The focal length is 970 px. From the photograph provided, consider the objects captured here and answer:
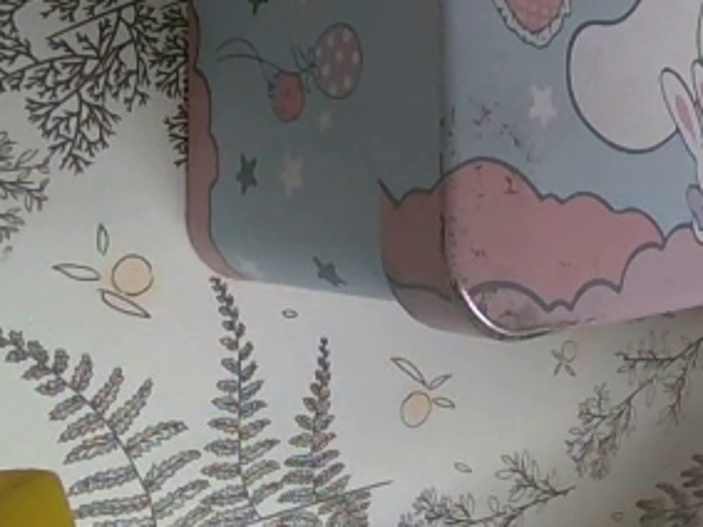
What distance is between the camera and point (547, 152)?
0.444ft

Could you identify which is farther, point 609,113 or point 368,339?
point 368,339

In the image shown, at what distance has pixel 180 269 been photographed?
0.187m

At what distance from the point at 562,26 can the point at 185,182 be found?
0.080 meters

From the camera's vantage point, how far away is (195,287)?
189 mm

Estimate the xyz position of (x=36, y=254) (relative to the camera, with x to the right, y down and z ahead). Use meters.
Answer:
(-0.051, -0.002, 0.171)

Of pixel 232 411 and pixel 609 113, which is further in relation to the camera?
pixel 232 411

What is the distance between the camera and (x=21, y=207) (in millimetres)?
169

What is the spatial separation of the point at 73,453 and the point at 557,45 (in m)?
0.107

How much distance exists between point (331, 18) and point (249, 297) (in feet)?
0.224

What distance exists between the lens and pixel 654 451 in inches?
10.94

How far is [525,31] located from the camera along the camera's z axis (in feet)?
0.430

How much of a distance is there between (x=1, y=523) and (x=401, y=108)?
0.224 ft

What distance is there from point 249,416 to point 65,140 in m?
0.063

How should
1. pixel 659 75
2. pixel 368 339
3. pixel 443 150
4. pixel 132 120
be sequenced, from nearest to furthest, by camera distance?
pixel 443 150 < pixel 659 75 < pixel 132 120 < pixel 368 339

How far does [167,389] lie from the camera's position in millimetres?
187

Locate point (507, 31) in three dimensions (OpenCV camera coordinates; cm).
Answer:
(2.1, -3.2, 12.9)

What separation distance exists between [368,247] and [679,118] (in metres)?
0.058

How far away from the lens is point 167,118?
7.19 inches

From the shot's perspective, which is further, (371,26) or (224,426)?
(224,426)

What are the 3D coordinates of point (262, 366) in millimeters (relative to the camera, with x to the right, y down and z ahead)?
(-17, 20, 198)

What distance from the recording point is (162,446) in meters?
0.187

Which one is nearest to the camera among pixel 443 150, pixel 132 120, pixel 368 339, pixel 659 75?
pixel 443 150
